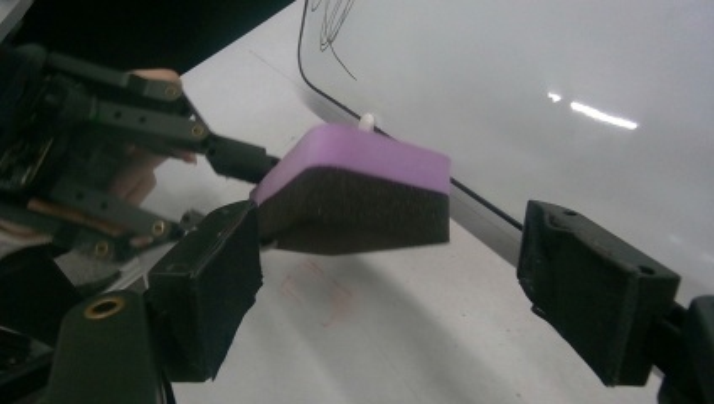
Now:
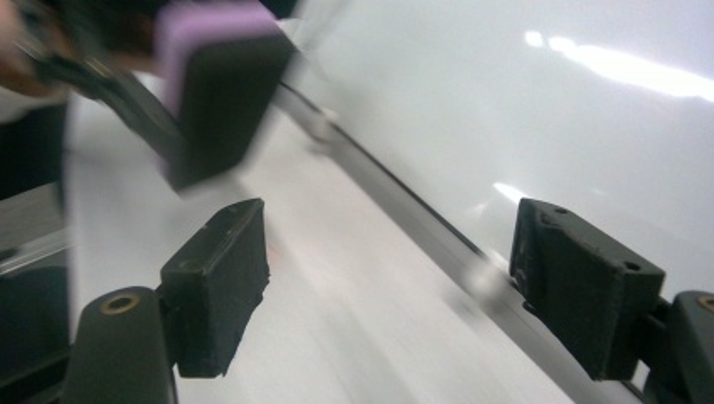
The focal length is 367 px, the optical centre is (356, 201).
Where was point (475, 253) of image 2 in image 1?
hidden
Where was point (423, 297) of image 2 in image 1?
[527, 326]
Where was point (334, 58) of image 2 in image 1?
[360, 50]
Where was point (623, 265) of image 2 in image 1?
on the gripper
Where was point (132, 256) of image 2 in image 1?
hidden
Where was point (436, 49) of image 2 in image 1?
[486, 22]
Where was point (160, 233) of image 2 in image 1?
hidden
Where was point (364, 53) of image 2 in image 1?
[394, 39]
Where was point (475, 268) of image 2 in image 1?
hidden
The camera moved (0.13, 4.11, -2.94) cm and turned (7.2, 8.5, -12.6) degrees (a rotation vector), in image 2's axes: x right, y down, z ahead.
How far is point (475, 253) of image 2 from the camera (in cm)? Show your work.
Match in image 1: hidden, so can't triangulate
Estimated depth ~ 18.4 cm
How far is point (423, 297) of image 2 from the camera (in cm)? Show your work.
Match in image 1: (527, 326)
Lens distortion: small
Without the rotation = (527, 326) rotated by (-7.2, -8.5, 12.6) degrees = (437, 401)
Parallax in y = 401 - 297 = 104 px
Pixels from centre = 401 - 201 = 200 px
Depth = (focal length * move down - pixels from centre * move ahead) / parallax = (367 * 4.11 - 200 * (-2.94)) / 104 = (1508.37 - (-588)) / 104 = 2096.37 / 104 = 20.2 cm
